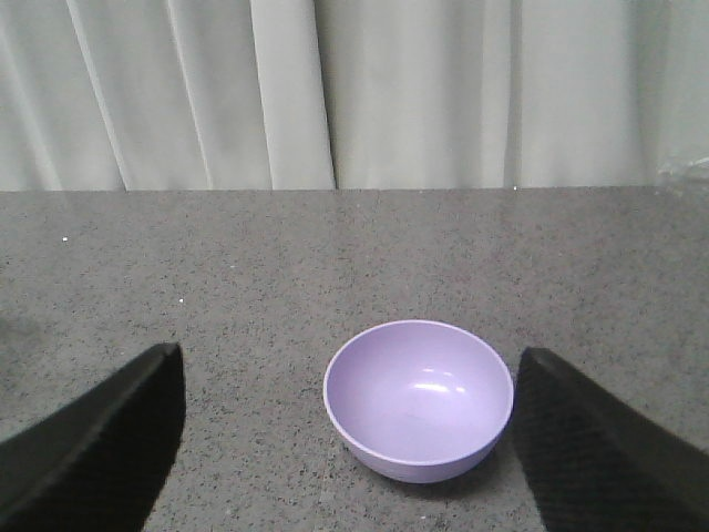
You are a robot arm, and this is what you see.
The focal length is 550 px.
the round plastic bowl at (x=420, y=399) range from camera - 43.3cm
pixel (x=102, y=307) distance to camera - 60.1cm
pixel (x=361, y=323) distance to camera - 54.2cm
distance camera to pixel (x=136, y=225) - 75.4cm
